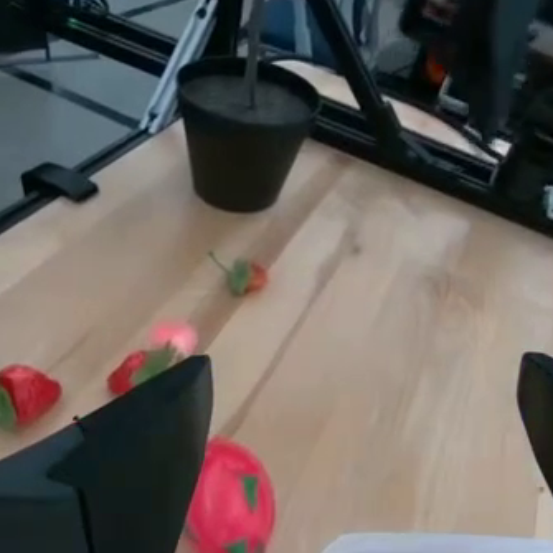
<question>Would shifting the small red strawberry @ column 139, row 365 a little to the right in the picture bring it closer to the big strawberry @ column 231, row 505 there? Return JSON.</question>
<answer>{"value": "yes"}</answer>
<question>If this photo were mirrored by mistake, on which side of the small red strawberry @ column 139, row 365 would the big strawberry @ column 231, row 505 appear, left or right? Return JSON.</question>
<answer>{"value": "left"}</answer>
